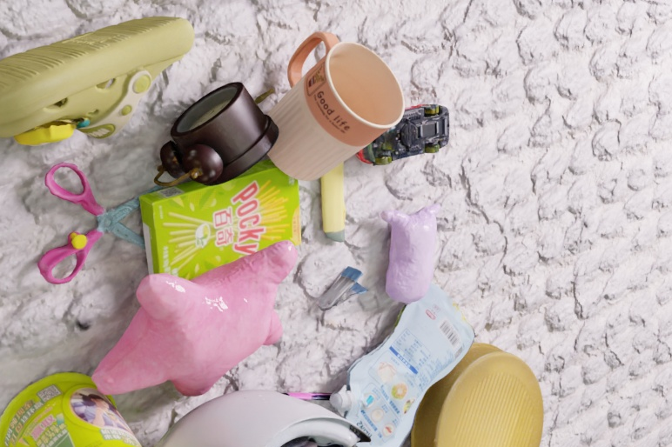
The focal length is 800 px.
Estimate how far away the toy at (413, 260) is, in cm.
85.0
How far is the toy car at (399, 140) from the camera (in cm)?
80.5
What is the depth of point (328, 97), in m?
0.665
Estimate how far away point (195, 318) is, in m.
0.657
